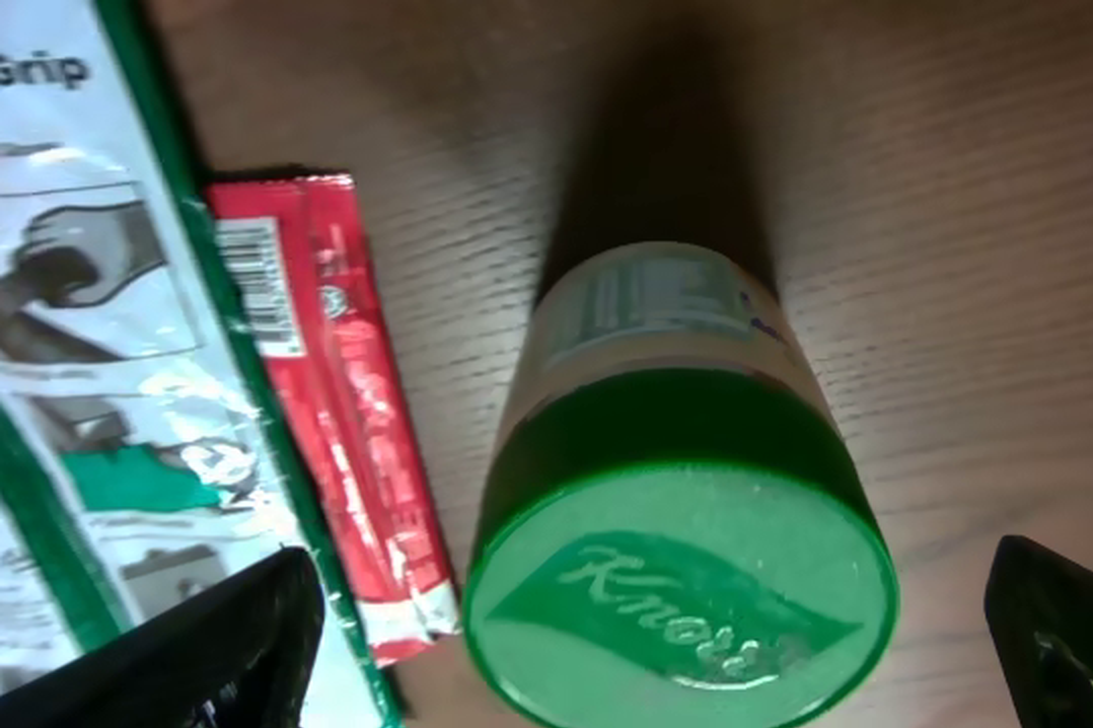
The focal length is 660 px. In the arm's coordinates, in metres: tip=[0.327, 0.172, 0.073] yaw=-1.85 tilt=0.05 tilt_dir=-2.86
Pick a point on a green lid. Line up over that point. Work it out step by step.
Green lid: pixel (680, 597)
Spot straight below the gripper: (641, 603)
Error right in the image ~ 0.005 m
Error up in the image ~ 0.003 m
Image right, in the arm's axes = (cos(yaw), sin(yaw)) = (cos(-1.85), sin(-1.85)) = (-0.276, -0.961)
Image up, in the arm's axes = (-sin(yaw), cos(yaw)) = (0.961, -0.276)
Move = error right * image right + error up * image up = 0.005 * (-0.276, -0.961) + 0.003 * (0.961, -0.276) = (0.002, -0.006) m
Target = tip + move = (0.327, 0.172) + (0.002, -0.006) = (0.329, 0.166) m
Distance to move = sqrt(0.002**2 + (-0.006)**2) = 0.006 m
Lined up before moving (within 0.02 m)? 0.006 < 0.02, so yes
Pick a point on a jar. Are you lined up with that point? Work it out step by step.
Jar: pixel (660, 323)
Spot straight below the gripper: (641, 603)
Error right in the image ~ 0.003 m
Error up in the image ~ 0.029 m
Image right, in the arm's axes = (cos(yaw), sin(yaw)) = (cos(-1.85), sin(-1.85)) = (-0.276, -0.961)
Image up, in the arm's axes = (-sin(yaw), cos(yaw)) = (0.961, -0.276)
Move = error right * image right + error up * image up = 0.003 * (-0.276, -0.961) + 0.029 * (0.961, -0.276) = (0.027, -0.011) m
Target = tip + move = (0.327, 0.172) + (0.027, -0.011) = (0.354, 0.161) m
Distance to move = sqrt(0.027**2 + (-0.011)**2) = 0.029 m
Lined up (within 0.02 m)? 0.029 >= 0.02, so no
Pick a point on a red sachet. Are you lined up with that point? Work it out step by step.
Red sachet: pixel (357, 386)
Spot straight below the gripper: (641, 603)
Error right in the image ~ -0.071 m
Error up in the image ~ -0.007 m (as if seen from straight overhead; perspective puts the point's pixel above the landing spot)
Image right, in the arm's axes = (cos(yaw), sin(yaw)) = (cos(-1.85), sin(-1.85)) = (-0.276, -0.961)
Image up, in the arm's axes = (-sin(yaw), cos(yaw)) = (0.961, -0.276)
Move = error right * image right + error up * image up = -0.071 * (-0.276, -0.961) + (-0.007) * (0.961, -0.276) = (0.013, 0.070) m
Target = tip + move = (0.327, 0.172) + (0.013, 0.070) = (0.340, 0.242) m
Distance to move = sqrt(0.013**2 + 0.070**2) = 0.071 m
Lined up (within 0.02 m)? 0.071 >= 0.02, so no
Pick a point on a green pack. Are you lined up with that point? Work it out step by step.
Green pack: pixel (102, 305)
Spot straight below the gripper: (641, 603)
Error right in the image ~ -0.120 m
Error up in the image ~ 0.019 m
Image right, in the arm's axes = (cos(yaw), sin(yaw)) = (cos(-1.85), sin(-1.85)) = (-0.276, -0.961)
Image up, in the arm's axes = (-sin(yaw), cos(yaw)) = (0.961, -0.276)
Move = error right * image right + error up * image up = -0.120 * (-0.276, -0.961) + 0.019 * (0.961, -0.276) = (0.051, 0.110) m
Target = tip + move = (0.327, 0.172) + (0.051, 0.110) = (0.378, 0.282) m
Distance to move = sqrt(0.051**2 + 0.110**2) = 0.121 m
Lined up (within 0.02 m)? 0.121 >= 0.02, so no
